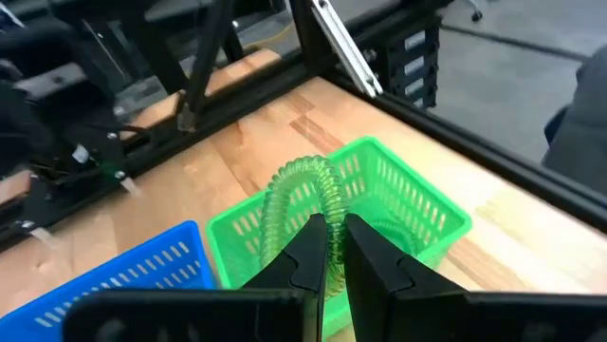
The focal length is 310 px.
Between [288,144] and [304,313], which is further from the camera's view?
[288,144]

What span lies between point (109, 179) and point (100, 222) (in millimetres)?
52

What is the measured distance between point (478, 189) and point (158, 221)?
1.040 feet

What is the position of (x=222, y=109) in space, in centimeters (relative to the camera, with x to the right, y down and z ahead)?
(-11.6, -8.9, 42.3)

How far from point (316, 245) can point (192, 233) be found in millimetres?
180

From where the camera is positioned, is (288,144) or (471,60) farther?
(471,60)

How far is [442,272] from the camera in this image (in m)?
0.22

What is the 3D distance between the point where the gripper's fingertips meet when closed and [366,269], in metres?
0.04

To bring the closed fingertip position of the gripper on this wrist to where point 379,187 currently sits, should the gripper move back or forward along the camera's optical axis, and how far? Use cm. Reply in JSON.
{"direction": "forward", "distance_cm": 15.7}

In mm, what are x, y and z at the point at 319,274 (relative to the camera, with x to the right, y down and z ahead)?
(3, 20, 63)

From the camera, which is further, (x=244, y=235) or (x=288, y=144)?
(x=288, y=144)

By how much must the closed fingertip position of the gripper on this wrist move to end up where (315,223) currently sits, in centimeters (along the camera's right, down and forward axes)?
(-0.7, -0.4, -1.7)

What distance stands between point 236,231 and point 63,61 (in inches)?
6.33

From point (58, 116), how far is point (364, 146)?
22.2 cm

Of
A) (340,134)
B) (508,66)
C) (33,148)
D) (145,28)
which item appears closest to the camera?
(33,148)

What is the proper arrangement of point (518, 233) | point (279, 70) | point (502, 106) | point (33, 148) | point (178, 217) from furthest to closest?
point (502, 106), point (279, 70), point (178, 217), point (518, 233), point (33, 148)

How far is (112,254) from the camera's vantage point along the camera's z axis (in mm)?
312

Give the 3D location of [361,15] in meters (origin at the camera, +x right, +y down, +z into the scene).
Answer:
(0.094, -0.267, 0.514)

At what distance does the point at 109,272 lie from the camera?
0.23 meters

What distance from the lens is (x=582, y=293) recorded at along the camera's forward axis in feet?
0.64

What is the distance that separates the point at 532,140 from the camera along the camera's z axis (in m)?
1.29

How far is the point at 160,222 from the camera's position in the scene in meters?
0.33

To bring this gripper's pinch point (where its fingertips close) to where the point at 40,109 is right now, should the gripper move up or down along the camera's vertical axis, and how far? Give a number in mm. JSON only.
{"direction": "up", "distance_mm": 60}

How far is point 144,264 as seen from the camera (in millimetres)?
237

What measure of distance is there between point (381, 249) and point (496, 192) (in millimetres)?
233

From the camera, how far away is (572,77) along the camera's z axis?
1492 millimetres

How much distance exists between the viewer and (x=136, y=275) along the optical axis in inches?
9.41
